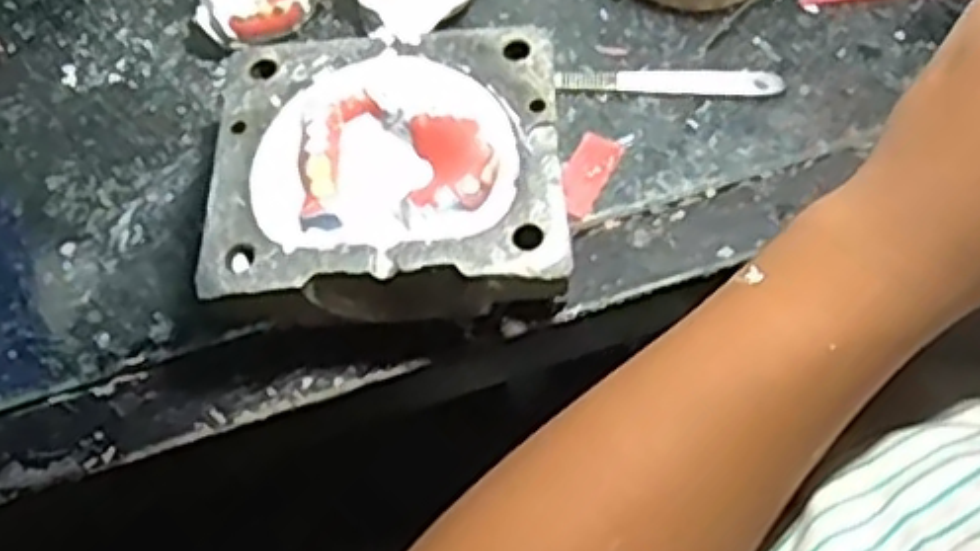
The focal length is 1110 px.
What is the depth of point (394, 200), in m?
0.401
